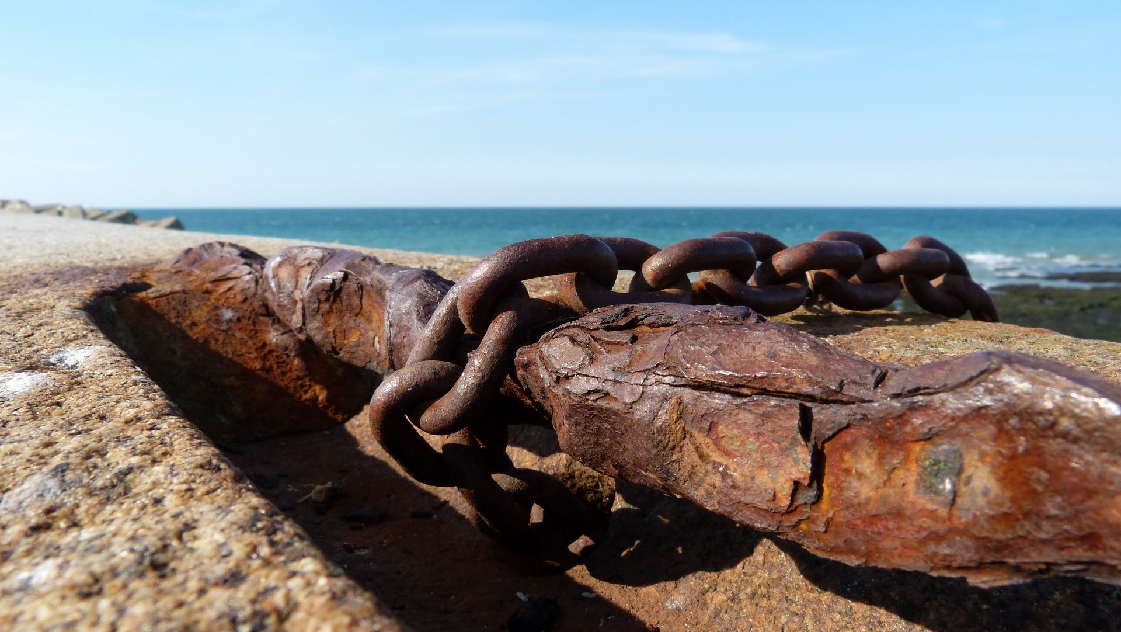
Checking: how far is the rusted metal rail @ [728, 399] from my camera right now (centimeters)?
It's roughly 52.4 centimeters from the lens.

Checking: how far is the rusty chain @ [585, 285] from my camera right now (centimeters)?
It's roughly 69.1 centimeters from the lens.

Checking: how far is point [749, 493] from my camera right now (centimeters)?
It's roughly 51.5 centimeters from the lens.

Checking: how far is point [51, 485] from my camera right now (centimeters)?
It's roughly 55.8 centimeters from the lens.

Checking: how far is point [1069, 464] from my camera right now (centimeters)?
It's roughly 43.0 centimeters from the lens.

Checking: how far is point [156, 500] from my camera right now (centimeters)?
It's roughly 54.0 centimeters from the lens.

